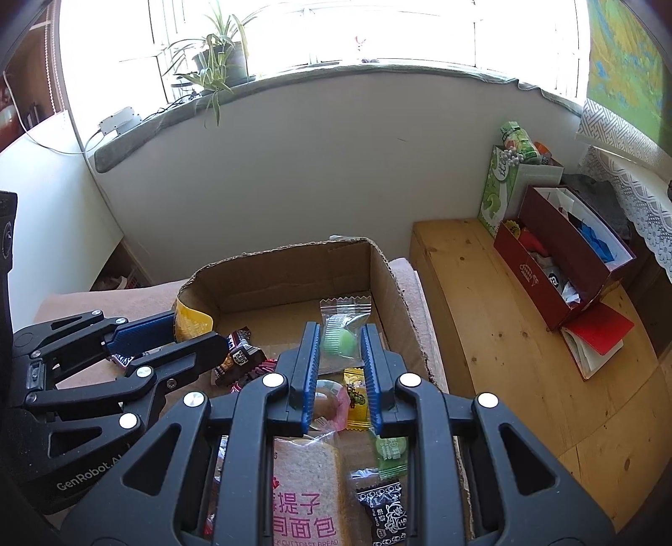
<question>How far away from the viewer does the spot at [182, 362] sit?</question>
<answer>9.2 cm</answer>
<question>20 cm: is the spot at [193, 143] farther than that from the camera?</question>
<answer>yes</answer>
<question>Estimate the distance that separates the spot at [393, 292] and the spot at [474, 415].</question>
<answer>11.4 cm</answer>
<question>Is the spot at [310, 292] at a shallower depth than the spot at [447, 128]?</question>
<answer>yes</answer>
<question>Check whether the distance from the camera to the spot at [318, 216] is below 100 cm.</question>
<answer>yes</answer>
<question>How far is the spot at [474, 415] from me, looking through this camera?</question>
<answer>6.0 cm</answer>
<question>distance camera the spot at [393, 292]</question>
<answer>17.1 cm</answer>
